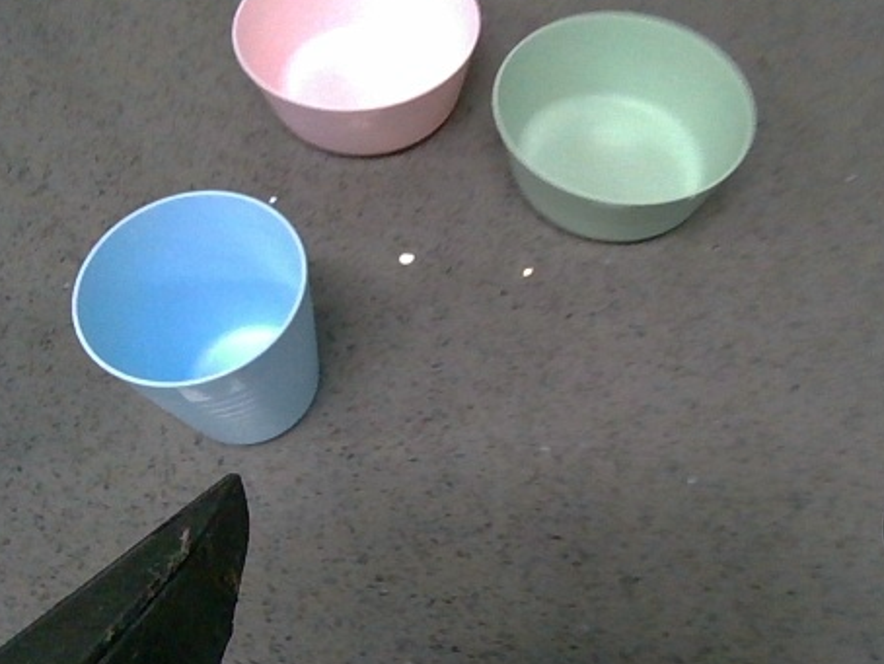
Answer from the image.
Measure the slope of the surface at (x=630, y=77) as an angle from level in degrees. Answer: About 68 degrees.
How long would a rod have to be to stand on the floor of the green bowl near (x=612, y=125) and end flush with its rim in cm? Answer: About 4.4 cm.
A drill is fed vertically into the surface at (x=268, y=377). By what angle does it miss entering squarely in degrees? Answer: About 84 degrees.
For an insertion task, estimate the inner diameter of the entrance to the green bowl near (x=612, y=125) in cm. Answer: About 11.1 cm.
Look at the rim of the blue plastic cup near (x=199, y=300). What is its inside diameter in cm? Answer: About 7.3 cm.
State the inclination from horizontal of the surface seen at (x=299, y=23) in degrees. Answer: About 67 degrees.
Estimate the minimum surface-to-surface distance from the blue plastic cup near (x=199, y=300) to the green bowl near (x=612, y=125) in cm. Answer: About 10.2 cm.
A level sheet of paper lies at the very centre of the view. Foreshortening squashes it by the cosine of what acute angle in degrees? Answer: About 29 degrees.
